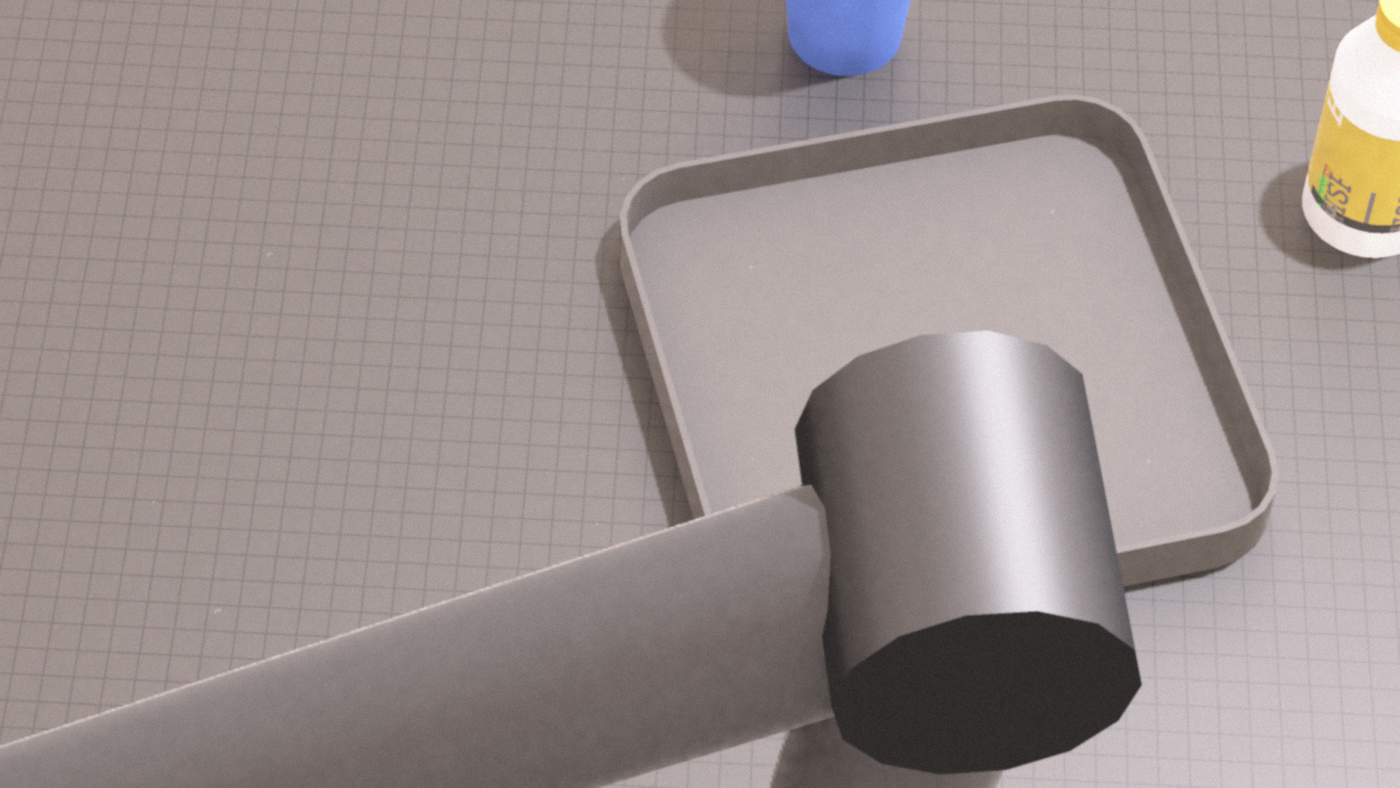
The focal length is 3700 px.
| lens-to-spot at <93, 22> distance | 1.53 meters |
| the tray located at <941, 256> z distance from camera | 1.46 meters |
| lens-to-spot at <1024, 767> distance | 1.33 meters |
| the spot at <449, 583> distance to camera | 1.37 meters |
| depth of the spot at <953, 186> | 1.49 meters |
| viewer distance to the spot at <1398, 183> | 1.43 meters |
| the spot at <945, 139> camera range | 1.49 meters |
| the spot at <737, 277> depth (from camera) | 1.46 meters |
